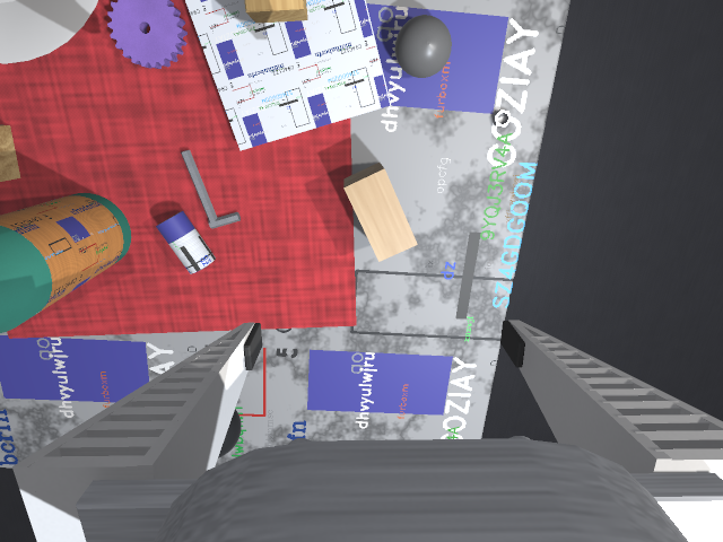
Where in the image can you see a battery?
[186,242]

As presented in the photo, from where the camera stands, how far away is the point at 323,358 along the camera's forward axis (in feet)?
1.459

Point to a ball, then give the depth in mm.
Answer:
(423, 46), 314 mm

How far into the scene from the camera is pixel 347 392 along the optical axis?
0.459 m

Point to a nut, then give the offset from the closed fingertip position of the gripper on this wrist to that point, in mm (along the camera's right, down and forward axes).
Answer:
[506, 117], offset (116, -151, 219)

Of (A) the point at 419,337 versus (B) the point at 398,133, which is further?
(A) the point at 419,337

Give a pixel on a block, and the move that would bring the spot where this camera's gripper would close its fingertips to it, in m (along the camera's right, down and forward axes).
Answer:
[379,211], offset (0.007, -0.068, 0.191)

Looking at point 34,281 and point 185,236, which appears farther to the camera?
point 185,236

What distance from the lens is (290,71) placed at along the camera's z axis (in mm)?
338

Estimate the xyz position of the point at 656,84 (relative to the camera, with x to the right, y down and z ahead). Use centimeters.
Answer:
(68.5, -43.4, 101.3)

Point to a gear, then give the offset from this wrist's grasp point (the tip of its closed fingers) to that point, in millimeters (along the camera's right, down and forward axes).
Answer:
[153,42], offset (-165, -195, 180)

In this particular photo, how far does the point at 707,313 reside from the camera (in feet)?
4.004

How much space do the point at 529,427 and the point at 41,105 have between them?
1.384 m

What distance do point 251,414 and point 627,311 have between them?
1.133 m

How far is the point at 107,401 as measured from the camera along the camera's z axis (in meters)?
0.452

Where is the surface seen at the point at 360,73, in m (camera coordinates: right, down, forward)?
(0.000, -0.154, 0.341)

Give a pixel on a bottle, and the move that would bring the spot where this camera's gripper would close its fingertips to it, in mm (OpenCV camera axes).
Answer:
(55, 252), offset (-212, -34, 141)

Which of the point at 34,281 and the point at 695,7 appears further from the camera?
the point at 695,7

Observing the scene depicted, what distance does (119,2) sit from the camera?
32.2 cm

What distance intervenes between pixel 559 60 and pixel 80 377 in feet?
3.560

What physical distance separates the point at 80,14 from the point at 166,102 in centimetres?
7.8

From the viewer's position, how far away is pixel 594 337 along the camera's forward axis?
123.2cm

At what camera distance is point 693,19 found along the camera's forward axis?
38.24 inches
